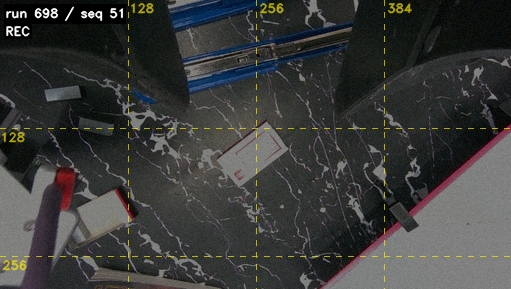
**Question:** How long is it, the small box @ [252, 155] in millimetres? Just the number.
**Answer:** 68

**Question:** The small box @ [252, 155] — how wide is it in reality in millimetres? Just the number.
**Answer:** 39

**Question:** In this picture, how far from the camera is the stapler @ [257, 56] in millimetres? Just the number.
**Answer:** 251

